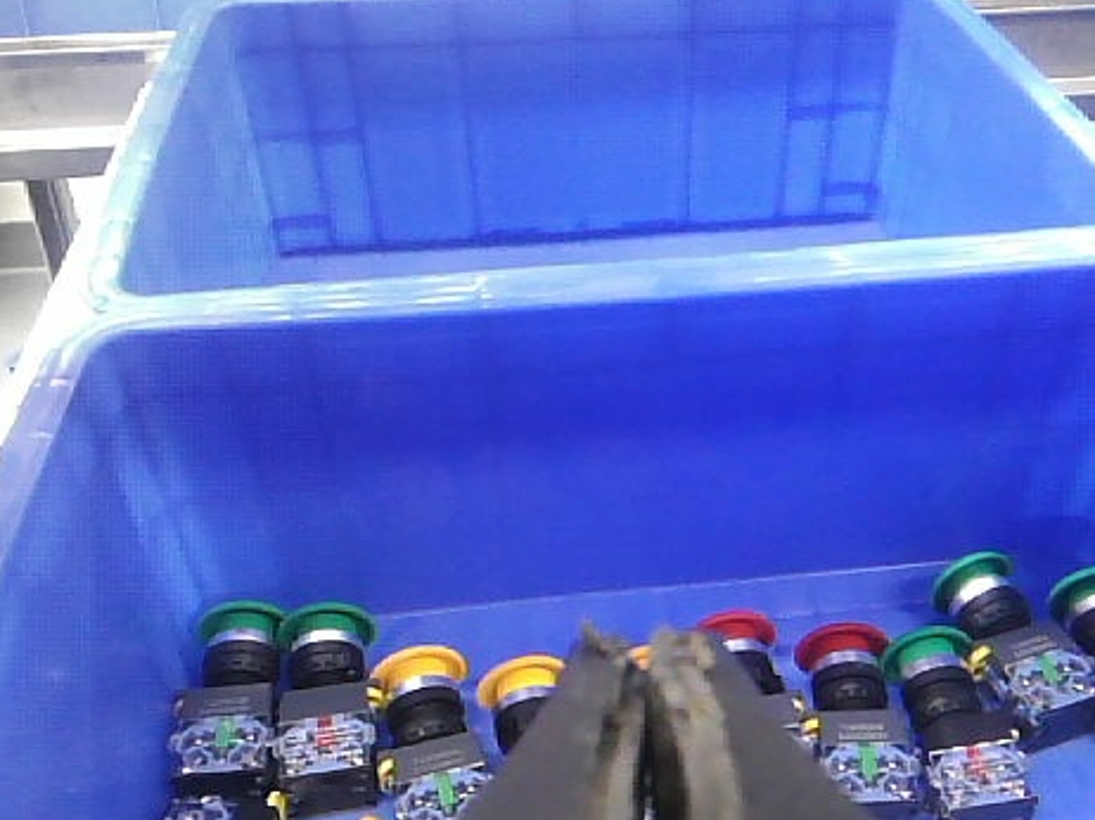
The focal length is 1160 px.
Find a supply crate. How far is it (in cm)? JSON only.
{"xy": [347, 143], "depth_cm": 70.7}
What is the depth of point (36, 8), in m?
1.298
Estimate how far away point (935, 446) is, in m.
0.491
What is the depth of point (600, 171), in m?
0.742
